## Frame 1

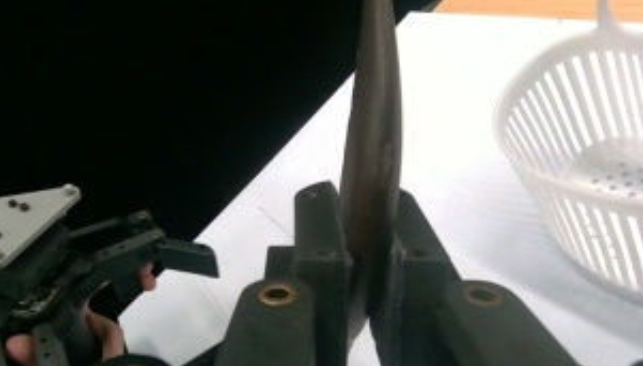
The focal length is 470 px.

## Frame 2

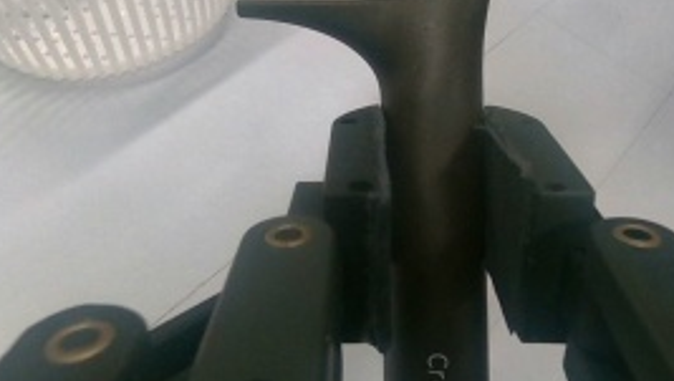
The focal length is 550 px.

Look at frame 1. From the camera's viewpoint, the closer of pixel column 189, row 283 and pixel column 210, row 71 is pixel column 189, row 283.
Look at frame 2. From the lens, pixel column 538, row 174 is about 8.2 cm away.
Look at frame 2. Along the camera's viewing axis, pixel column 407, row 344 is 9.4 cm out.
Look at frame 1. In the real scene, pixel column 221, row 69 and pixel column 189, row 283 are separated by 71.7 cm, point to point.
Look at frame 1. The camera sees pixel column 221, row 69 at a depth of 108.9 cm.
